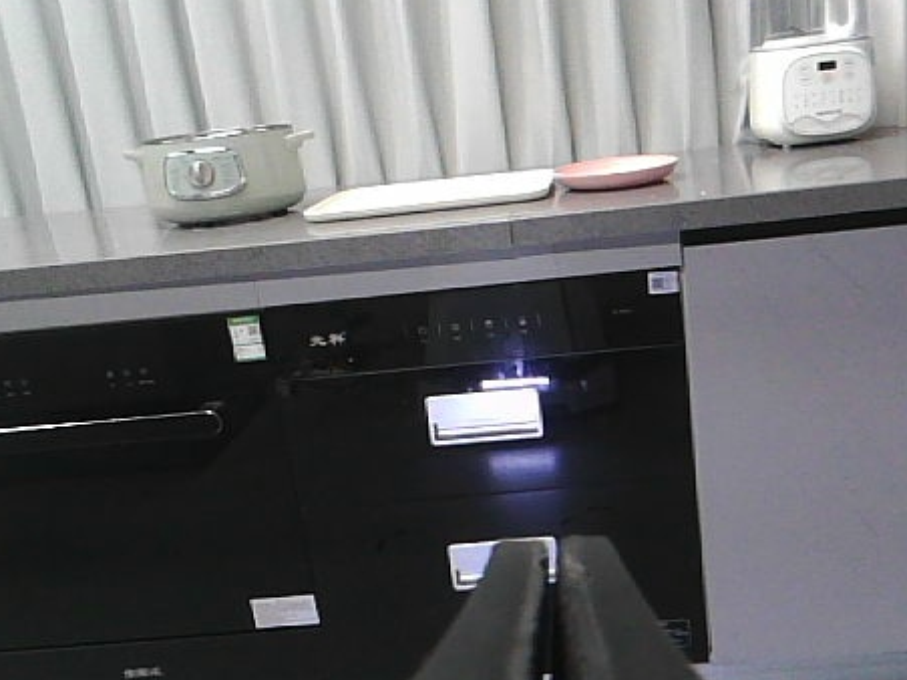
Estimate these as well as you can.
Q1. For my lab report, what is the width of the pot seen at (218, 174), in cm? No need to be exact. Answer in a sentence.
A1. The pot seen at (218, 174) is approximately 14 cm in width.

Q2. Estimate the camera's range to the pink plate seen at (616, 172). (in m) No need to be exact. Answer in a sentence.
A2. Measured from the camera, the pink plate seen at (616, 172) is 1.46 m away.

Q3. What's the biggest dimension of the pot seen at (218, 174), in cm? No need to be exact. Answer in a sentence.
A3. Along its longest axis, the pot seen at (218, 174) measures 24 cm.

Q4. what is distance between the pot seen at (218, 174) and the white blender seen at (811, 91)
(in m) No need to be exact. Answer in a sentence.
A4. A string stretched from the pot seen at (218, 174) to the white blender seen at (811, 91) would measure 0.97 m.

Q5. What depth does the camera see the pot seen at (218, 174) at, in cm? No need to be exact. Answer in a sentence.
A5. The z-distance from the camera to the pot seen at (218, 174) is 153 cm.

